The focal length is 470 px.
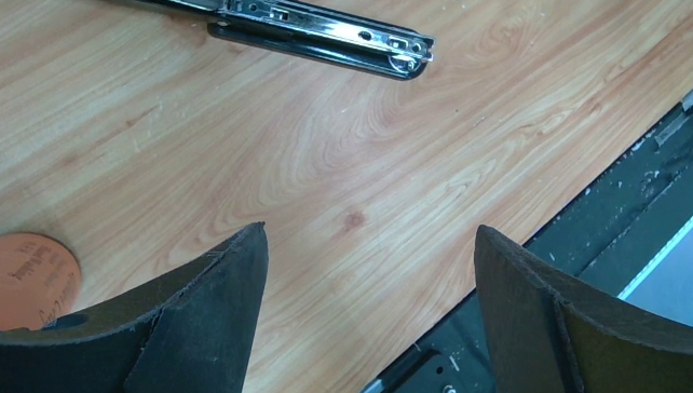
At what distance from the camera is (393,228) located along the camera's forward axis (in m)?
0.355

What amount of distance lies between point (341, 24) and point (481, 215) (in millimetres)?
193

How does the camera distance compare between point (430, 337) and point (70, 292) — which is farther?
point (430, 337)

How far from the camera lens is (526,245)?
406 mm

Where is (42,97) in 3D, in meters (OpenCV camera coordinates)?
(-0.166, -0.054, 0.263)

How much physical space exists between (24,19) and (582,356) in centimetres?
30.2

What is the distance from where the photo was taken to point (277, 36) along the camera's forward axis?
0.288m

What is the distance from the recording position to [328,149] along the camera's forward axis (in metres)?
0.327

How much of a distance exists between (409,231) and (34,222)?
24.1 centimetres

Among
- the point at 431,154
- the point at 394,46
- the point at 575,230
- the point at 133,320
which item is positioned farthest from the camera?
the point at 575,230

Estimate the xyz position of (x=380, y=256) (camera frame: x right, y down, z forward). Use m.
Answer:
(0.026, 0.045, 0.354)

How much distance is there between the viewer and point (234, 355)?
0.116 meters

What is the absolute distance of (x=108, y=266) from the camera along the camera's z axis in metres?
0.287

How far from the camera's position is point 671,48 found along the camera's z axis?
446mm

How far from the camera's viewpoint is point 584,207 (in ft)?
1.395

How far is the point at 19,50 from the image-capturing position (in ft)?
0.839

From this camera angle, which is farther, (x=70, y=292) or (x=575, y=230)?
(x=575, y=230)

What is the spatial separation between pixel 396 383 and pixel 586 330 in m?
0.321

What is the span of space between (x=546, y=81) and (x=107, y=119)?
0.337 m

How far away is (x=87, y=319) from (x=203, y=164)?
22.9cm

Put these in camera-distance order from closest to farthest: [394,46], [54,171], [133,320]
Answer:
[133,320]
[54,171]
[394,46]

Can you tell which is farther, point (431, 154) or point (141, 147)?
point (431, 154)

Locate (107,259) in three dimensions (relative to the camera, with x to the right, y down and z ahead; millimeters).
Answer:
(-141, 37, 286)
